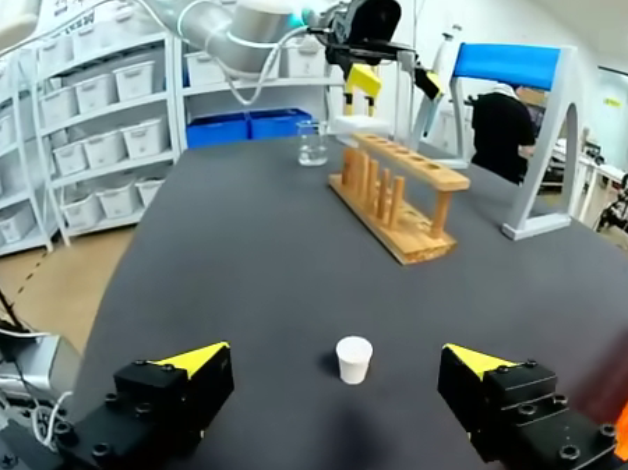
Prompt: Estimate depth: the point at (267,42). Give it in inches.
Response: 16 in

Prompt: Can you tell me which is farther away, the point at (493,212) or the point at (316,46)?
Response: the point at (316,46)

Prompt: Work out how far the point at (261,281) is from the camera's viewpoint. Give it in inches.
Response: 10 in

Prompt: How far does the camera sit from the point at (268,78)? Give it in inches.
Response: 67 in

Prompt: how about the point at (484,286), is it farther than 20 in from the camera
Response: nope

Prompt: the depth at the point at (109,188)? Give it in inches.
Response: 75 in

